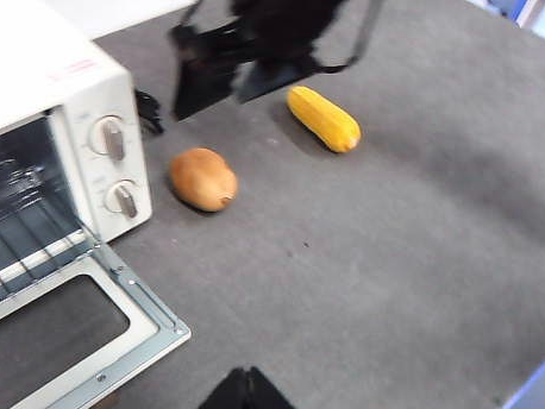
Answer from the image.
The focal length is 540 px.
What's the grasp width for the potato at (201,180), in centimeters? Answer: I'd say 8.5 centimeters.
